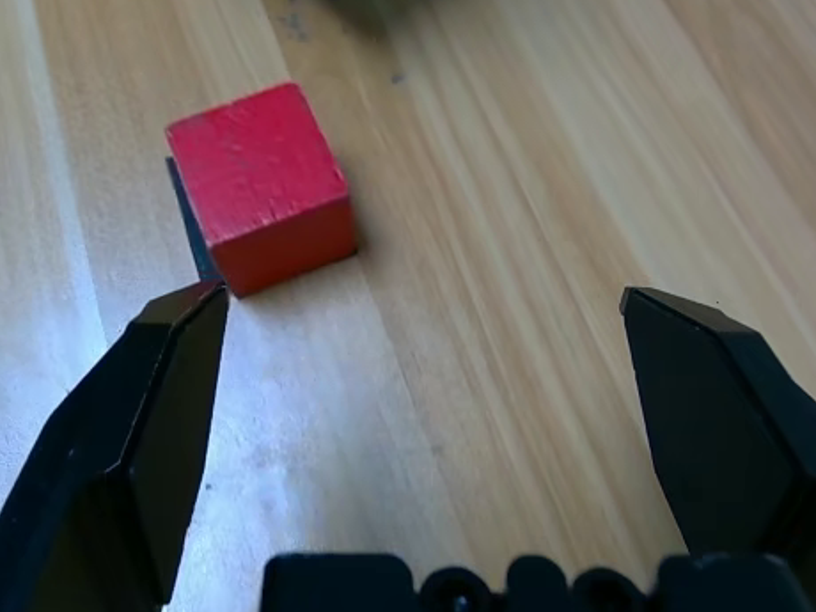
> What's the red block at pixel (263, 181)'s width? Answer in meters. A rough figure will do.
about 0.04m
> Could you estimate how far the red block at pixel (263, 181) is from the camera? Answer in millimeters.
about 182mm
